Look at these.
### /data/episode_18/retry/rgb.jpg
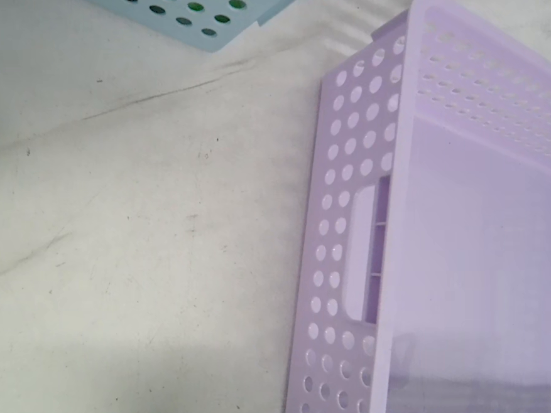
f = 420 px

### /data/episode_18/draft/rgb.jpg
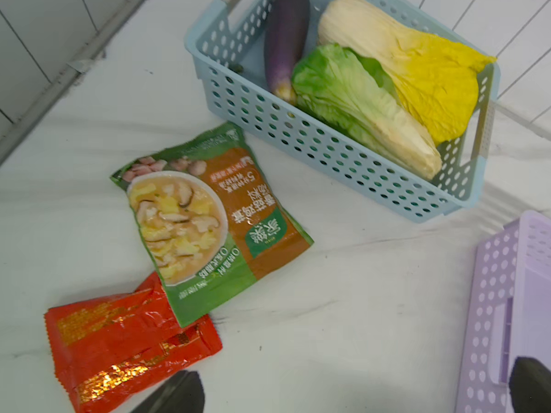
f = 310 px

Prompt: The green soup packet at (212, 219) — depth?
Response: 0.289 m

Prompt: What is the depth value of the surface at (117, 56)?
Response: 0.349 m

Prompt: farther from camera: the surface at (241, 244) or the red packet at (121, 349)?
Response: The surface at (241, 244)

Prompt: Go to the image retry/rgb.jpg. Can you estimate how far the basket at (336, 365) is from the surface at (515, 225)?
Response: 0.265 m

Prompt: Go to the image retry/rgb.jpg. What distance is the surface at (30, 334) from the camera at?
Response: 0.183 m

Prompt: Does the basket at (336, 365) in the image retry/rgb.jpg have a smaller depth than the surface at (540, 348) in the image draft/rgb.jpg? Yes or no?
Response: Yes

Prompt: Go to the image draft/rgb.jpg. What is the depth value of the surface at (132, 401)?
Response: 0.256 m

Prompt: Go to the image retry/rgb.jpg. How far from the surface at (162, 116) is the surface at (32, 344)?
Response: 0.133 m

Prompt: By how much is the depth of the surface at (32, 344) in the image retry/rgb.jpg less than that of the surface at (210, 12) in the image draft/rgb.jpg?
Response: 0.099 m

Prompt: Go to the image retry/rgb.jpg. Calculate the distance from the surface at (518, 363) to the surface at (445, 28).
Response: 0.304 m

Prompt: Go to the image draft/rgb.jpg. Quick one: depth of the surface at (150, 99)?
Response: 0.336 m

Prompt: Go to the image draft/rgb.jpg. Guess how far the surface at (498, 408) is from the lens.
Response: 0.215 m

